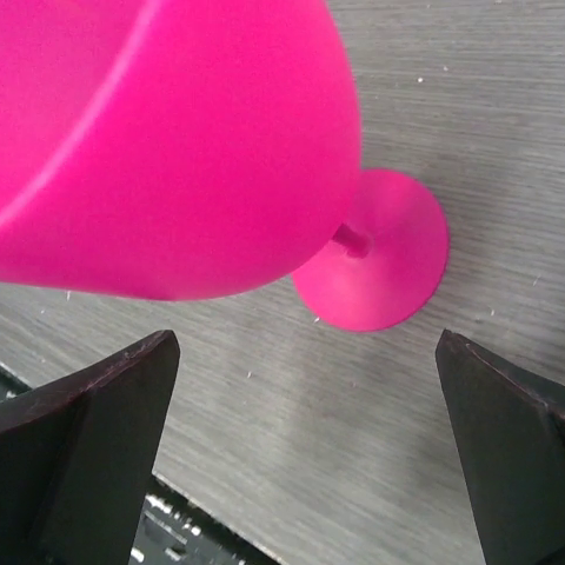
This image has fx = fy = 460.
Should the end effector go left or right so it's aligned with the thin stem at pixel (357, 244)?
Right.

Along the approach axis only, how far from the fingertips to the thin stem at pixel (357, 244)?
5.3 cm.

